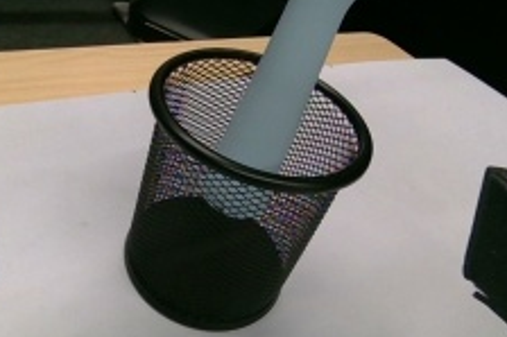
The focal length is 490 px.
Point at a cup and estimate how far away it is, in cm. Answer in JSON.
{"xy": [243, 218], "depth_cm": 18.1}
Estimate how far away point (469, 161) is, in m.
0.398
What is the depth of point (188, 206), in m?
0.186
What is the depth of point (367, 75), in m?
0.468
